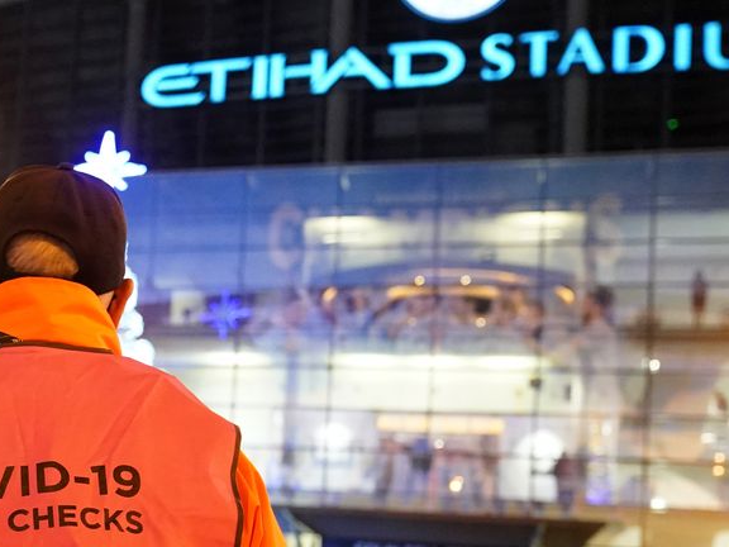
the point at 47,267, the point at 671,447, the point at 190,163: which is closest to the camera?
the point at 47,267

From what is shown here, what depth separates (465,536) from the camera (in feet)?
78.6

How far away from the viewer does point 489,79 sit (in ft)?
83.7

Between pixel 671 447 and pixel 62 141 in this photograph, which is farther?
pixel 62 141

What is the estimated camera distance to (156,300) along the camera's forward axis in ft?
91.4

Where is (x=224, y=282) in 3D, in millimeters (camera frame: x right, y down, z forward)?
(-3265, 221, 27491)

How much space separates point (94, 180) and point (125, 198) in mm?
28351

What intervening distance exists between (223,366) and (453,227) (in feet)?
20.3

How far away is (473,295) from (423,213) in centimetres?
236

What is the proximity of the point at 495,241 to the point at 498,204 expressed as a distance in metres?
0.82

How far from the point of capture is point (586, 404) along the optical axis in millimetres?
24709

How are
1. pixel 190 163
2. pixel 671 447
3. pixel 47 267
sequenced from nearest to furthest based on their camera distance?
pixel 47 267 → pixel 671 447 → pixel 190 163

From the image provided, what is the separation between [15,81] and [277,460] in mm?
12145

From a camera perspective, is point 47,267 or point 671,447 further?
point 671,447

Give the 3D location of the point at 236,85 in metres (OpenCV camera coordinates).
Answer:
(-2.98, -4.36, 27.29)

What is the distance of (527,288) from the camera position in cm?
2557

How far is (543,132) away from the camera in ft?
85.7

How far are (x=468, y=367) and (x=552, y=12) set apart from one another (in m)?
8.14

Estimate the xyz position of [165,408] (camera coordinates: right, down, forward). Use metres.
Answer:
(-0.17, 0.11, 0.99)

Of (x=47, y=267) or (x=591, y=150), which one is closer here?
(x=47, y=267)

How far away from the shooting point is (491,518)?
23854 mm

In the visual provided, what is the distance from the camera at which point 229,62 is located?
2718cm

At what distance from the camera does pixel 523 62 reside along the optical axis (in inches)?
1020
